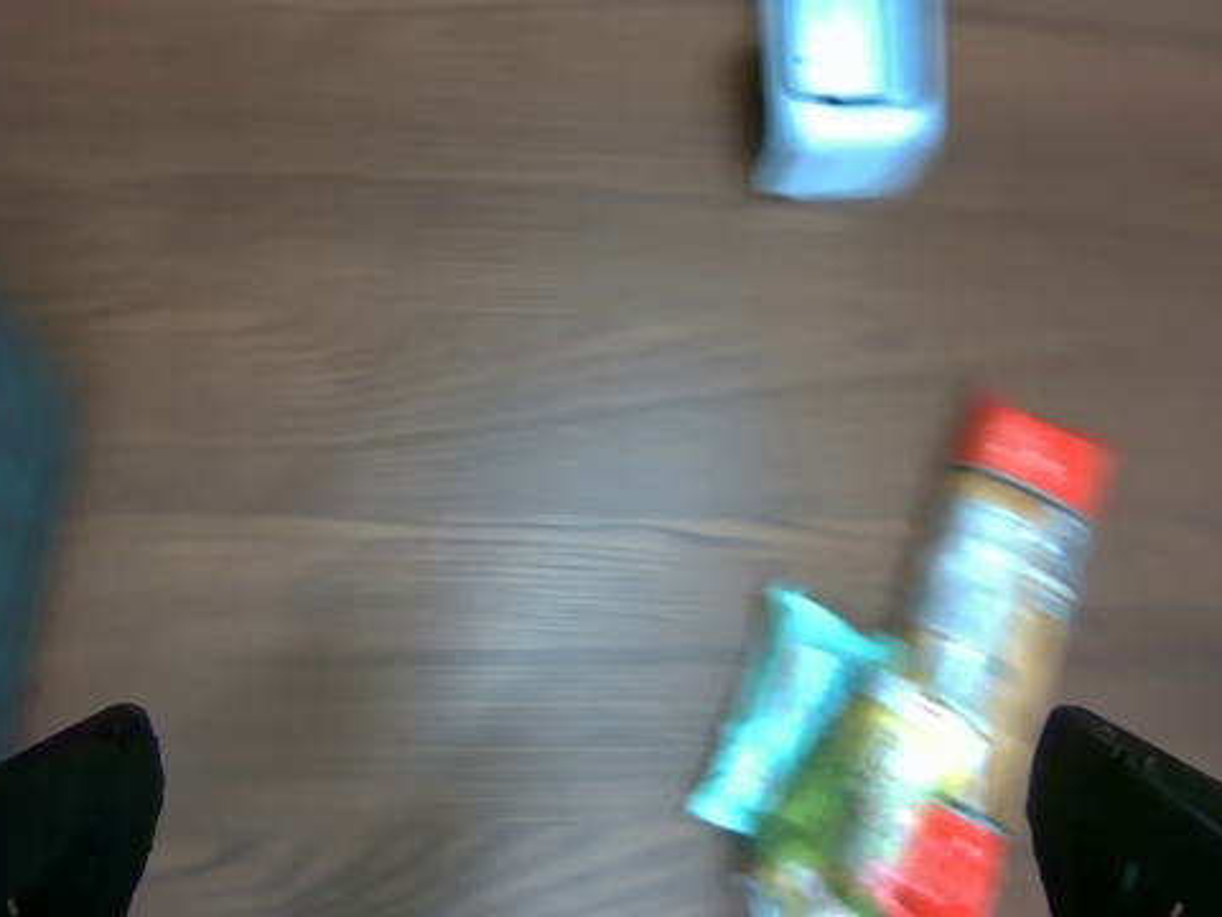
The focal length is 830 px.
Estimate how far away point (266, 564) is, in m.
0.44
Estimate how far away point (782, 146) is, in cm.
49.6
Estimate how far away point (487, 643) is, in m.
0.45
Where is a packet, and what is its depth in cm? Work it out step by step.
Pixel: (813, 658)
Opposite edges: (721, 827), (833, 615)
Apparent size = sqrt((833 - 721)^2 + (827 - 615)^2) = 240 px
Physical size ≈ 12.8 cm
Depth = focal length * physical size / apparent size = 830 * 12.8 / 240 = 44.3 cm
